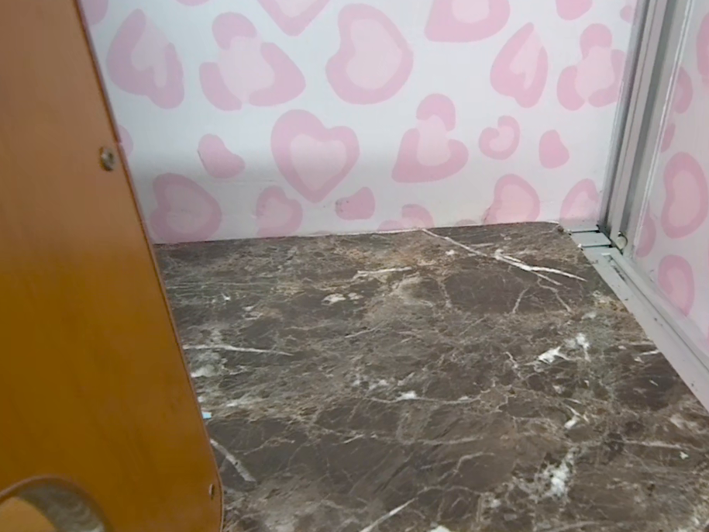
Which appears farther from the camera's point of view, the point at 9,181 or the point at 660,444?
the point at 660,444

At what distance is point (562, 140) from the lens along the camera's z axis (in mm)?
483

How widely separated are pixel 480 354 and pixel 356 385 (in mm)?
81

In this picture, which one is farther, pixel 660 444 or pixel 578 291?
pixel 578 291

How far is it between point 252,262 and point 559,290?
0.799ft

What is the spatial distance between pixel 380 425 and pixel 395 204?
10.38 inches

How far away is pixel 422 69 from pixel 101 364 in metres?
0.375

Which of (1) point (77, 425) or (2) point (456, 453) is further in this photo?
(2) point (456, 453)

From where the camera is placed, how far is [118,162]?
0.175 metres

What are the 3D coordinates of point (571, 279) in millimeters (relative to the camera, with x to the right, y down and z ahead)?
(175, 10, 391)

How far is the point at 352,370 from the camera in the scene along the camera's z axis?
0.325m

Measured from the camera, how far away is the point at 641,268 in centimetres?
47.9

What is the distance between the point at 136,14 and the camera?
0.443 meters

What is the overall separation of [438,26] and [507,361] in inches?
10.89

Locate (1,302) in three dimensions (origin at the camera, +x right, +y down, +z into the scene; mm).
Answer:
(-69, 8, 126)

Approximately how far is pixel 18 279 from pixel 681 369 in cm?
32.9

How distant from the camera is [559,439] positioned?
0.860 feet

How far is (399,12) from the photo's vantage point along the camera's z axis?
441 millimetres

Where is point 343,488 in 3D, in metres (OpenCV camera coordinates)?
(-0.003, 0.100, 0.254)

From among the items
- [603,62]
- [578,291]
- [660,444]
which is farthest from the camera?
[603,62]

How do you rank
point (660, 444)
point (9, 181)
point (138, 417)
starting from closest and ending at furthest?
point (9, 181) < point (138, 417) < point (660, 444)

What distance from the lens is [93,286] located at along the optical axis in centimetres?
15.6

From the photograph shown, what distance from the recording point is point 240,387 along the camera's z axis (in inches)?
12.71
